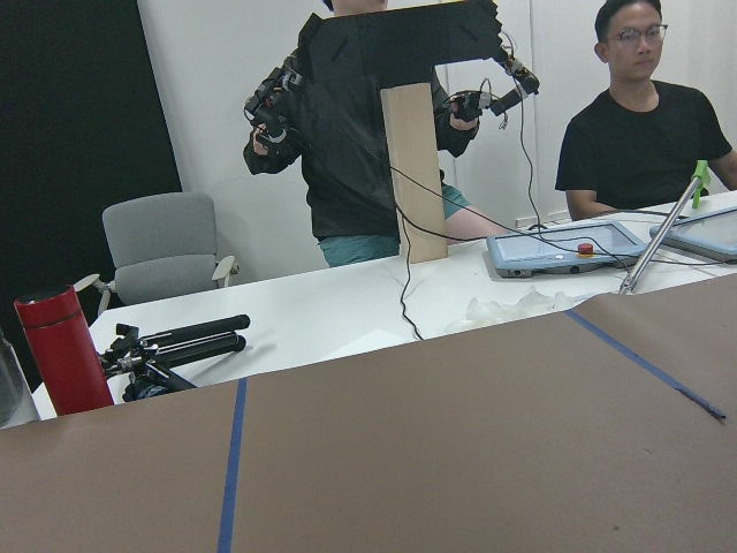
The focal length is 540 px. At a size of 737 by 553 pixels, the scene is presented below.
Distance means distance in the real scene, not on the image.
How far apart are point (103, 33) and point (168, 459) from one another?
2040 mm

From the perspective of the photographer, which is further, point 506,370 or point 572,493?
point 506,370

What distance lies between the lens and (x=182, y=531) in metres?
0.41

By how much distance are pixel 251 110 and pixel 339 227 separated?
15.84 inches

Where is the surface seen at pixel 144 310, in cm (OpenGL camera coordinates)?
(-51.6, -7.1, -122.9)

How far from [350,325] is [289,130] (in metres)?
0.72

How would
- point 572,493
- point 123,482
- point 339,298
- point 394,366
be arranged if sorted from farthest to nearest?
1. point 339,298
2. point 394,366
3. point 123,482
4. point 572,493

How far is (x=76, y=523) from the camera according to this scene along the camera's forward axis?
0.43 meters

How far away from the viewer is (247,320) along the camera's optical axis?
92.3 centimetres

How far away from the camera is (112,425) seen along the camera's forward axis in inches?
22.22

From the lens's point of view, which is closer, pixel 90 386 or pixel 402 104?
pixel 90 386

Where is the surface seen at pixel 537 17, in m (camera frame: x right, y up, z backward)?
(0.766, 1.193, -2.438)

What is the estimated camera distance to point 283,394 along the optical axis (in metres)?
0.57

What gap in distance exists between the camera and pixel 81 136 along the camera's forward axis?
2.08 m

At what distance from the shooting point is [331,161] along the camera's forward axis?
1.52 metres

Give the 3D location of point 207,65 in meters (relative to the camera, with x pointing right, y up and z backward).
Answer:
(-0.660, 0.878, -2.190)

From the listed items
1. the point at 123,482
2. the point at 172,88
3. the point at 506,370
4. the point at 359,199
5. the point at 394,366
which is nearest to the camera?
the point at 123,482

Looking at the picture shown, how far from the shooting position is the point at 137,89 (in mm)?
2090

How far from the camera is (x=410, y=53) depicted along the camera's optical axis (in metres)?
1.12

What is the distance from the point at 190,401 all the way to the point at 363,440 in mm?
220

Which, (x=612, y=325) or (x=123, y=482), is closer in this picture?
(x=123, y=482)

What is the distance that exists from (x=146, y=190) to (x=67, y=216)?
1.061 ft

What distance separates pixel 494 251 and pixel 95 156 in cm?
171.1
